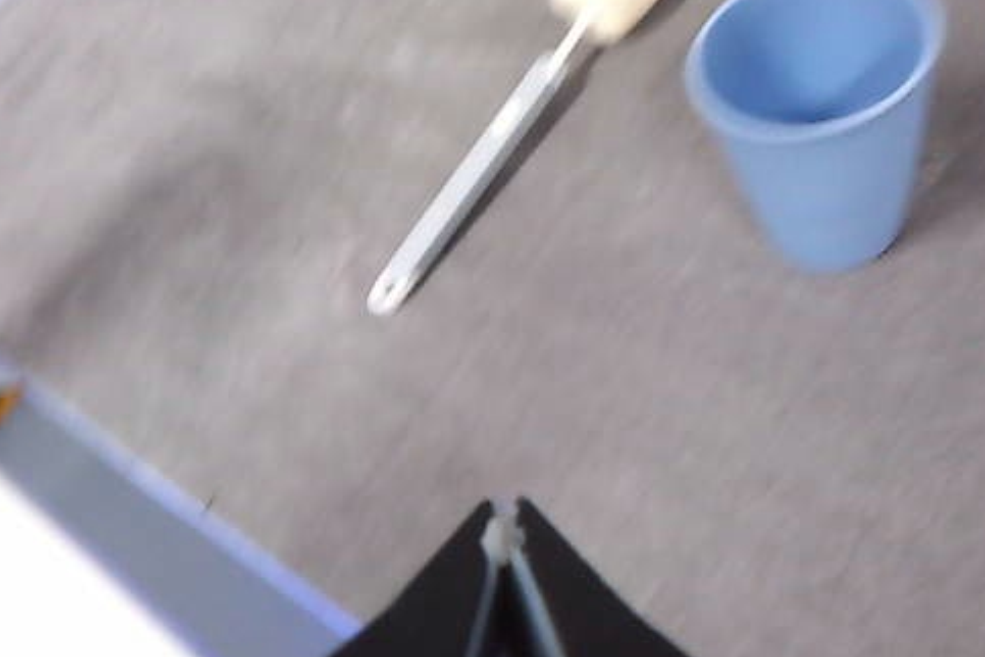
If columns are counted from the image's left edge, is the handle's column number minus the cup's positive or negative?
negative
Which way, right or left, should the view swing so the shot moves off the handle and onto the cup?
right
